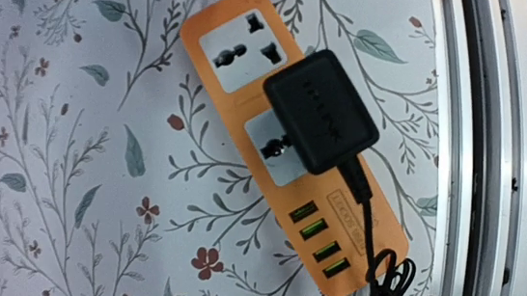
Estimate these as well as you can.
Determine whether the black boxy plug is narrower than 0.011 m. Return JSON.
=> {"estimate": false}
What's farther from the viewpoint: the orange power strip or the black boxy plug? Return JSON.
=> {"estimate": "orange power strip"}
